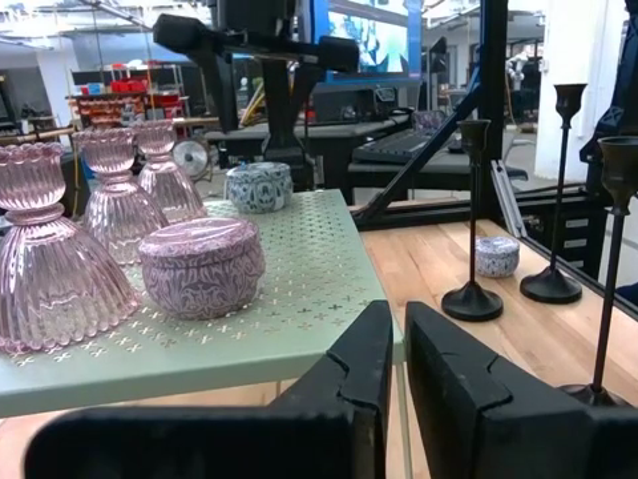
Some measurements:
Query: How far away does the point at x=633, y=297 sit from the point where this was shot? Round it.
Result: Somewhere near 0.48 m.
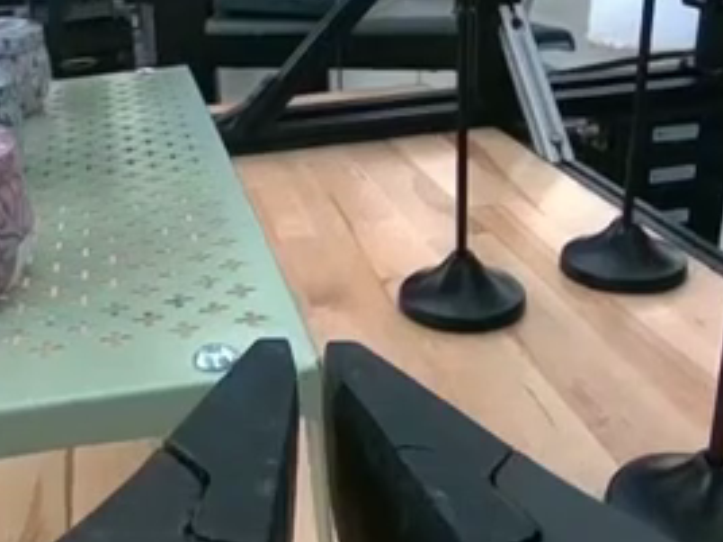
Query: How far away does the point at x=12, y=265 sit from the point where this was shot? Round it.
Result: Somewhere near 0.22 m.
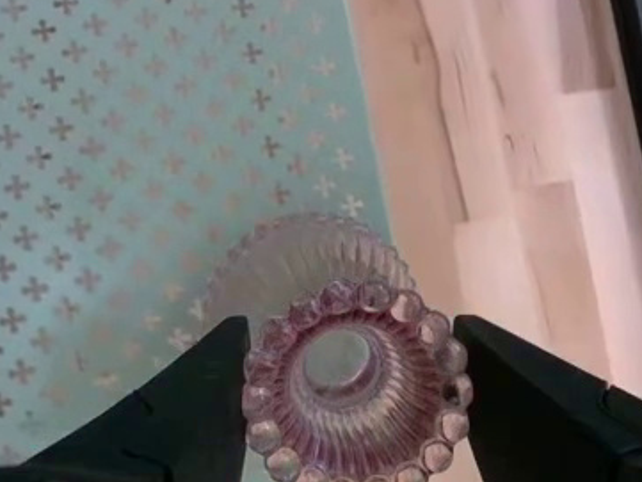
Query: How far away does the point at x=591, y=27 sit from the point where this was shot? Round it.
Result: Somewhere near 0.38 m.
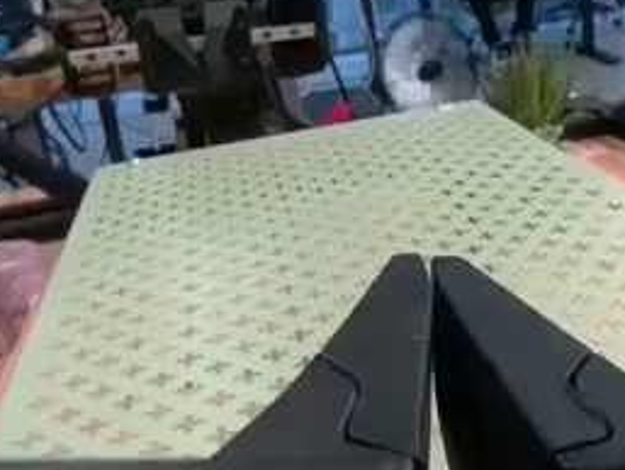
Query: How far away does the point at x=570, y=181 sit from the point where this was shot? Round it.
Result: Somewhere near 0.31 m.
